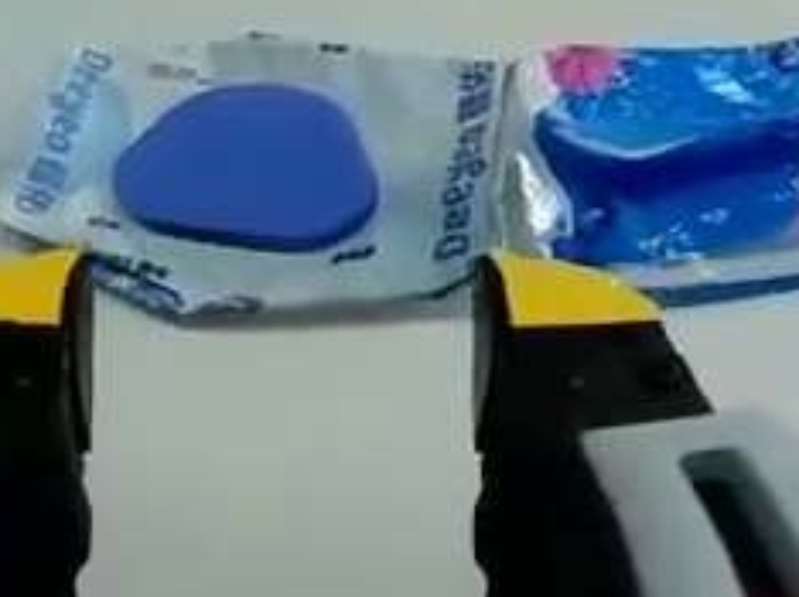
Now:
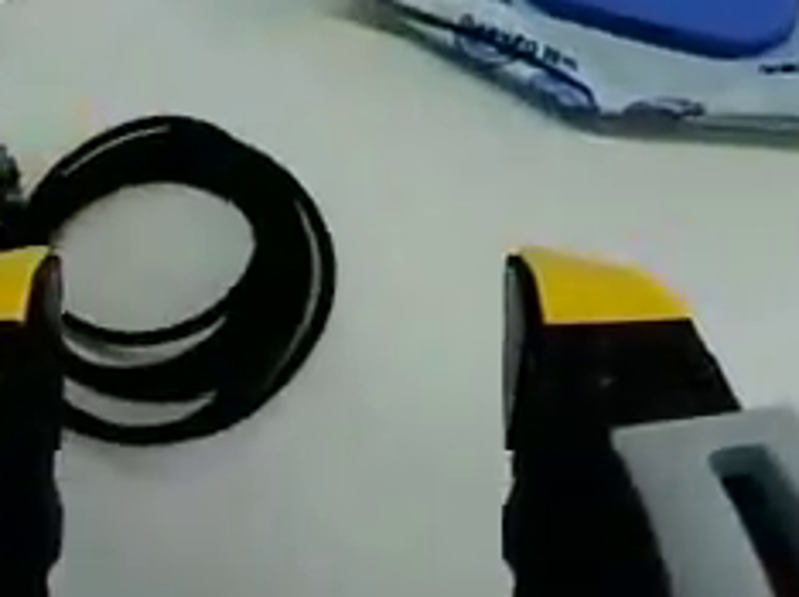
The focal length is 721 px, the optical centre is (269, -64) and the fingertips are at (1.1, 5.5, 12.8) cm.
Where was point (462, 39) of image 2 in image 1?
[82, 260]
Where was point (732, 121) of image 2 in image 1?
[299, 309]
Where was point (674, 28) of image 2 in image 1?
[248, 233]
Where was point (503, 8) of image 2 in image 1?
[110, 232]
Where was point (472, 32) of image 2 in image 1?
[87, 254]
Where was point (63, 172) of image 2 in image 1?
out of view
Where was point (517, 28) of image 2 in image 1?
[117, 249]
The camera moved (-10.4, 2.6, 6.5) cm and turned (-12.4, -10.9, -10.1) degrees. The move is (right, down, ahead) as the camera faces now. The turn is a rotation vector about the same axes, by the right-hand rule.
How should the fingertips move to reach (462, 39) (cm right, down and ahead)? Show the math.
Match in image 1: (82, 260)
Lens distortion: too large to triangulate
Estimated depth ≈ 23.0 cm
Right of the camera ≈ 6.4 cm
Down from the camera ≈ 3.4 cm
Offset = (right, down, depth) - fingertips = (6.4, 3.4, 23.0) - (1.1, 5.5, 12.8) = (5.3, -2.1, 10.2) cm
Between the fingers? no
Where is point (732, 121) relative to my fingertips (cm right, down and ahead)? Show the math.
Match in image 1: (299, 309)
Lens distortion: too large to triangulate
Estimated depth ≈ 18.1 cm
Right of the camera ≈ 14.1 cm
Down from the camera ≈ 5.6 cm
Offset = (right, down, depth) - fingertips = (14.1, 5.6, 18.1) - (1.1, 5.5, 12.8) = (13.0, 0.1, 5.3) cm
Between the fingers? no
